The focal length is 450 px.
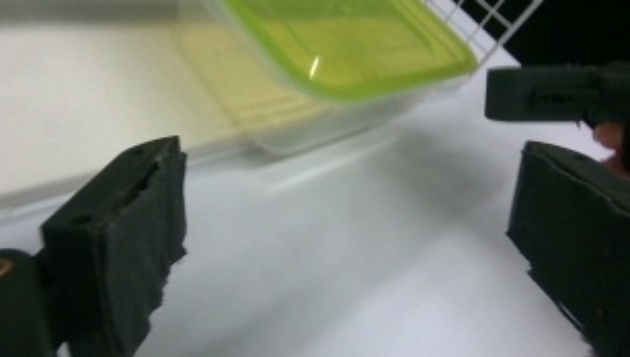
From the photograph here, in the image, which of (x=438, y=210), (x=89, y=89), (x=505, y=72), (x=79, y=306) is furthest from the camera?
(x=438, y=210)

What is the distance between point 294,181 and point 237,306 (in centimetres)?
7.2

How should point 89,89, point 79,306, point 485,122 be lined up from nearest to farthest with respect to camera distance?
1. point 79,306
2. point 89,89
3. point 485,122

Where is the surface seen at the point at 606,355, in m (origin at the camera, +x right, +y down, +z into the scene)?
(0.048, 0.029, 0.075)

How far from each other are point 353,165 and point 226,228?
90 mm

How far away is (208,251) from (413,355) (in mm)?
93

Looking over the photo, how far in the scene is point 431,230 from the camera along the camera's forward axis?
24.1 centimetres

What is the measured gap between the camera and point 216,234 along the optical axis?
17.5 cm

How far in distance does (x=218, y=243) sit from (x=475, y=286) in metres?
0.134

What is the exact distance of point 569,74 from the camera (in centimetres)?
18.8

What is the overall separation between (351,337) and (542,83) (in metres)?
0.134

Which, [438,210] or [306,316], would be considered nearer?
[306,316]

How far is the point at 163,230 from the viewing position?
3.30 inches

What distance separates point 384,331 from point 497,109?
10.9cm

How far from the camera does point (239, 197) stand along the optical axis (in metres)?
0.191

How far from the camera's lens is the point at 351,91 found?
0.174m

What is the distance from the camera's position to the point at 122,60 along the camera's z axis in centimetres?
18.7

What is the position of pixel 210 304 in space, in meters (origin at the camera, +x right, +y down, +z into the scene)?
(-0.036, 0.044, 0.157)

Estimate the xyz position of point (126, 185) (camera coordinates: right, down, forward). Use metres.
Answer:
(-0.032, 0.001, 0.074)

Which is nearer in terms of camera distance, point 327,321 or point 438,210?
point 327,321

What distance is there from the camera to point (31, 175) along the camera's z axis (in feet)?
0.454

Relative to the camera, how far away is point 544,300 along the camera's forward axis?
0.250m
